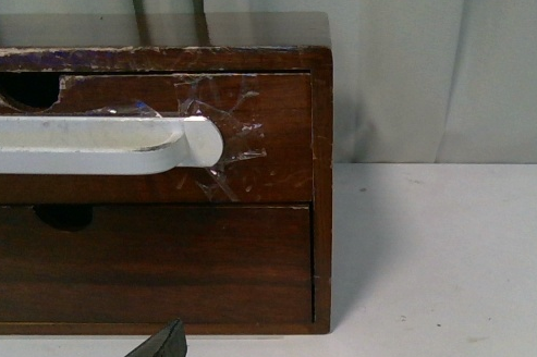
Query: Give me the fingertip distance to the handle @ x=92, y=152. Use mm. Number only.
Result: 189
